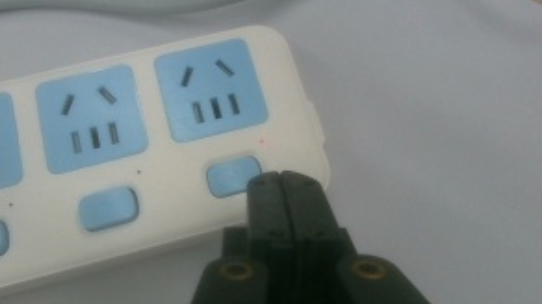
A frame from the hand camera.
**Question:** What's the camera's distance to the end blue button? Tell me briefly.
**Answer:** That's 13.4 centimetres.

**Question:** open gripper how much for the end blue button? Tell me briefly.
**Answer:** 1.3 centimetres

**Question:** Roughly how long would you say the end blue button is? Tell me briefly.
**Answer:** 1.9 centimetres or so.

